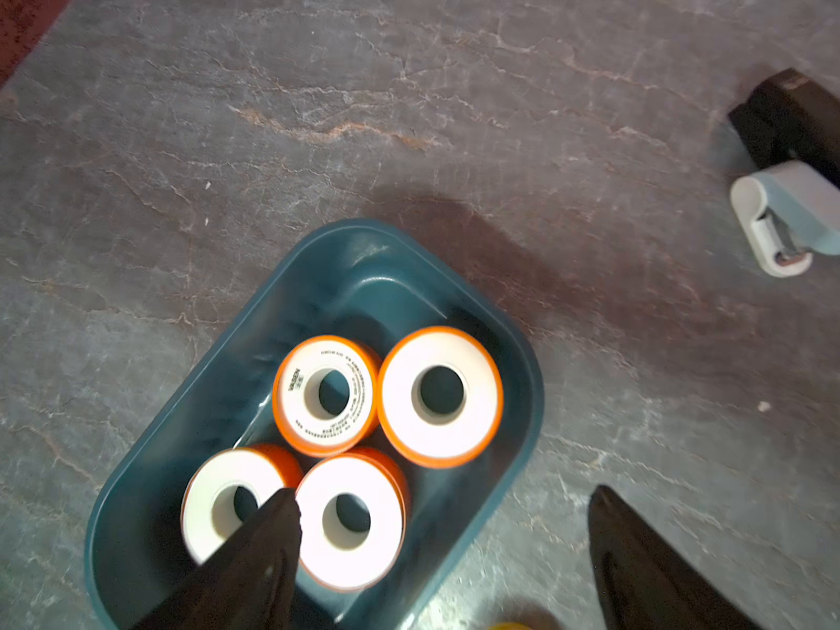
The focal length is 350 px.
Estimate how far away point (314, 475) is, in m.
0.216
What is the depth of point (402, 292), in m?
0.254
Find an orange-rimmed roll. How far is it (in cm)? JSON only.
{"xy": [321, 434], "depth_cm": 22.3}
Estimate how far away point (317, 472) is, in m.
0.216
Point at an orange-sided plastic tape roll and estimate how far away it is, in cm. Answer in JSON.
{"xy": [440, 440], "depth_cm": 18.9}
